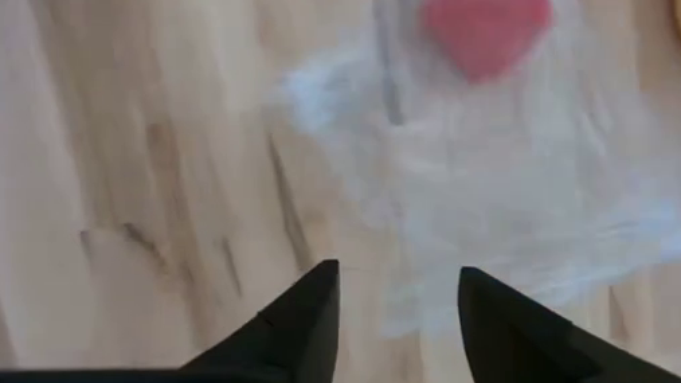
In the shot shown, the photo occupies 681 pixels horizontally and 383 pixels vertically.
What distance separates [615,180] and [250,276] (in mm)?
248

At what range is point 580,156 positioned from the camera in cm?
27.9

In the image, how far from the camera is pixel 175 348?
24.8cm

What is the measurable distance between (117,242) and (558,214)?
268mm

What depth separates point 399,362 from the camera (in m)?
0.270

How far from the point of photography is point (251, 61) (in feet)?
0.794

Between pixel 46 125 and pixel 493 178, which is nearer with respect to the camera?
pixel 46 125

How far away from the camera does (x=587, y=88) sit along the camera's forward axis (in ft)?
0.905

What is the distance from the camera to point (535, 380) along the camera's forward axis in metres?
0.066

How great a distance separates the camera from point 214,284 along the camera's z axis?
9.78 inches

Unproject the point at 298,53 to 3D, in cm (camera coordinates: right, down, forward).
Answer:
(-2.3, -7.7, 24.6)

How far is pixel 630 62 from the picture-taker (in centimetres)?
27.9

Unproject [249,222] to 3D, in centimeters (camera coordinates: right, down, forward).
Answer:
(-5.1, 1.8, 24.9)

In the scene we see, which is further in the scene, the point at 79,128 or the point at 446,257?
the point at 446,257

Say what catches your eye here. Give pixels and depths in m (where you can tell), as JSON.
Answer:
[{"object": "clear plastic bag", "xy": [508, 192]}, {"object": "red roll", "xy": [486, 12], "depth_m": 0.261}]

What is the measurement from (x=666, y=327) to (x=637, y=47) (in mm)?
202

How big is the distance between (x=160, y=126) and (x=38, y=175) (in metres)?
0.065
